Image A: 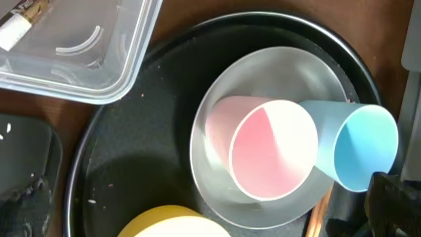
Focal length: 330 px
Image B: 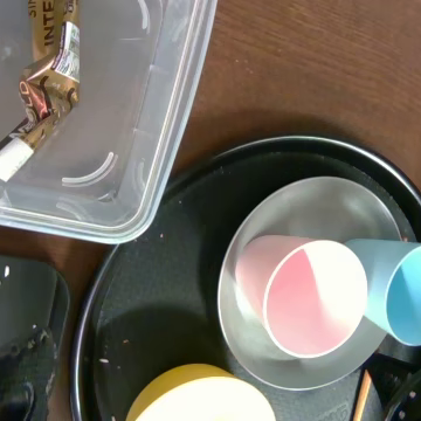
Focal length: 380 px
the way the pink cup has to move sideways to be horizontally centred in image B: left.
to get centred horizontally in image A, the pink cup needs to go left.
